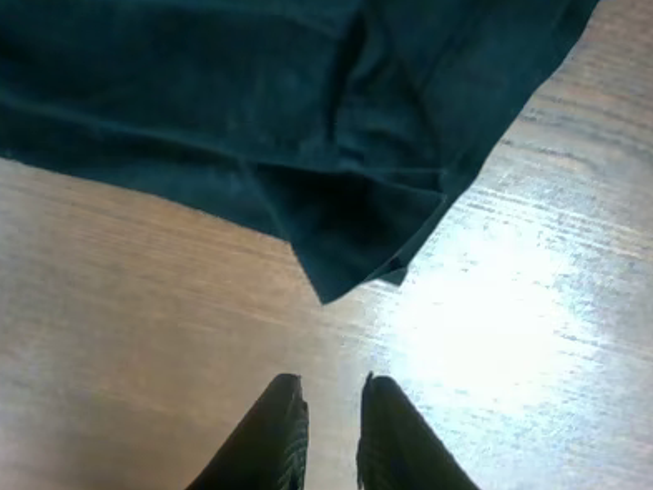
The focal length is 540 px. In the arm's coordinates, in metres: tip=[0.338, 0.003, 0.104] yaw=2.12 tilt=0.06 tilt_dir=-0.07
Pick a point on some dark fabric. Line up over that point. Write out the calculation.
Dark fabric: at (273, 65)
Where the gripper would land: (345, 162)
Gap right in the picture: about -0.024 m
Gap up in the picture: about 0.033 m
Picture right, in the arm's axes = (cos(yaw), sin(yaw)) = (cos(2.12), sin(2.12)) = (-0.522, 0.853)
Picture up, in the arm's axes = (-sin(yaw), cos(yaw)) = (-0.853, -0.522)
Move = gap right * picture right + gap up * picture up = -0.024 * (-0.522, 0.853) + 0.033 * (-0.853, -0.522) = (-0.016, -0.038) m
Goal = tip + move = (0.338, 0.003) + (-0.016, -0.038) = (0.322, -0.035) m
Distance to move = sqrt((-0.016)^2 + (-0.038)^2) = 0.041 m
Already lined up (within 0.02 m)? 0.041 >= 0.02, so no
